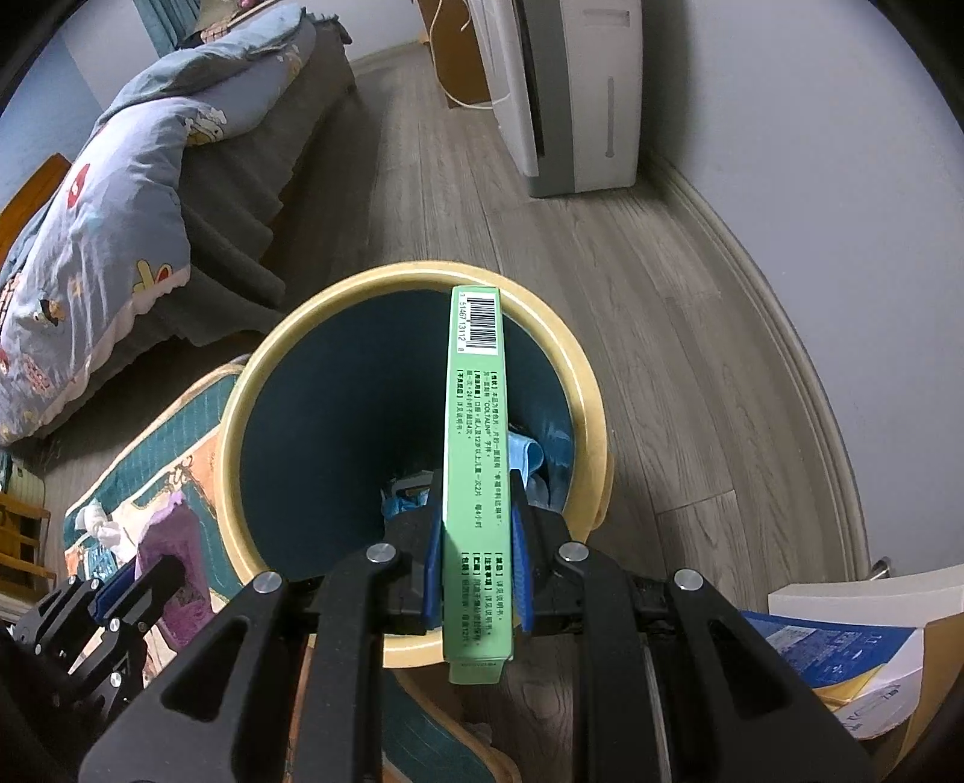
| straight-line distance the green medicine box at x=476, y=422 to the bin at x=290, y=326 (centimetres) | 21 |
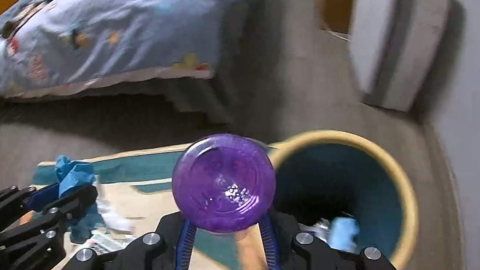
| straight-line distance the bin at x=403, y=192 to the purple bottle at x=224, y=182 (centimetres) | 33 |
